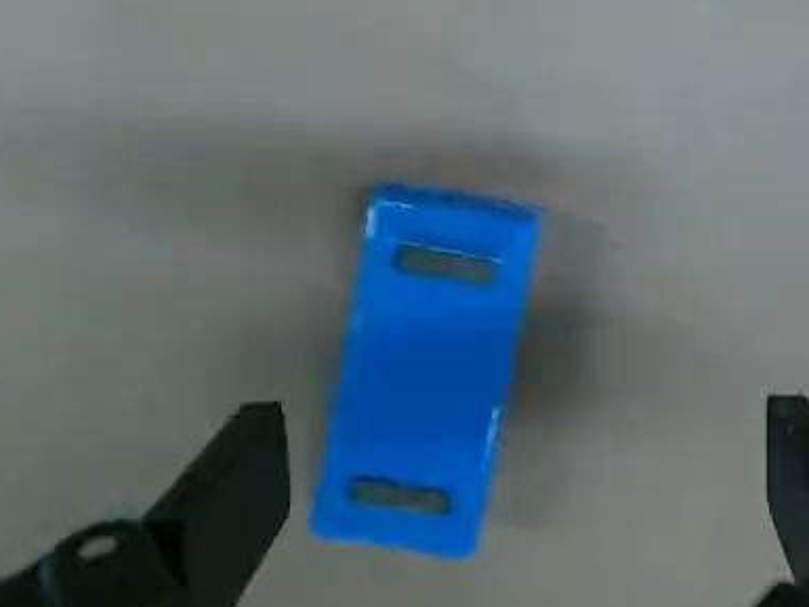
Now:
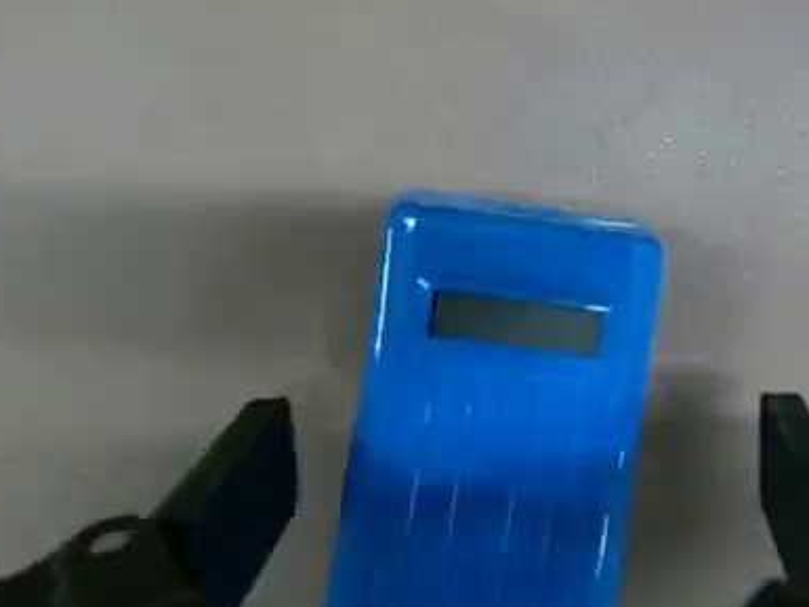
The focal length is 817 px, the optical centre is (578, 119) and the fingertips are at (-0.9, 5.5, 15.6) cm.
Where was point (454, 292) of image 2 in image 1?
[410, 247]
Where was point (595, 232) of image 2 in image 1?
[496, 214]
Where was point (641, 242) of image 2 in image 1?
[524, 220]
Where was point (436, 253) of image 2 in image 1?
[397, 224]
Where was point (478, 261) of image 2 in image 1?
[424, 230]
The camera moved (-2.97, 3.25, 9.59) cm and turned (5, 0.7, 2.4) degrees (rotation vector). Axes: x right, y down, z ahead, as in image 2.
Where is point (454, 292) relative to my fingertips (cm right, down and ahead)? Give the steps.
Match in image 1: (410, 247)
Lens distortion: small
Without the rotation = (410, 247) rotated by (-5, -0.7, -2.4) degrees = (404, 329)
Disparity in x = 404 - 454 = -50 px
Pixels from centre = 404 - 578 = -174 px
Depth = (focal length * move right - pixels from centre * move ahead) / disparity = (817 * (-2.97) - (-174) * 9.59) / (-50) = (-2426.49 - (-1668.66)) / (-50) = -757.83 / (-50) = 15.2 cm
Right of the camera = (x - centre x) * depth / focal length = (454 - 578) * 15.2 / 817 = -2.3 cm
Down from the camera = (y - centre y) * depth / focal length = (292 - 119) * 15.2 / 817 = 3.2 cm
Offset = (right, down, depth) - fingertips = (-2.3, 3.2, 15.2) - (-0.9, 5.5, 15.6) = (-1.4, -2.3, -0.4) cm
If I closed now, would that point be between the fingertips? no
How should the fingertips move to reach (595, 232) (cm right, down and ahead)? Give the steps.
Match in image 1: (496, 214)
Lens distortion: small
Without the rotation = (496, 214) rotated by (-5, -0.7, -2.4) degrees = (490, 291)
Disparity in x = 490 - 595 = -105 px
Pixels from centre = 490 - 578 = -88 px
Depth = (focal length * move right - pixels from centre * move ahead) / disparity = (817 * (-2.97) - (-88) * 9.59) / (-105) = (-2426.49 - (-843.92)) / (-105) = -1582.57 / (-105) = 15.1 cm
Right of the camera = (x - centre x) * depth / focal length = (595 - 578) * 15.1 / 817 = 0.3 cm
Down from the camera = (y - centre y) * depth / focal length = (232 - 119) * 15.1 / 817 = 2.1 cm
Offset = (right, down, depth) - fingertips = (0.3, 2.1, 15.1) - (-0.9, 5.5, 15.6) = (1.2, -3.4, -0.5) cm
If I closed now, would that point be between the fingertips? no
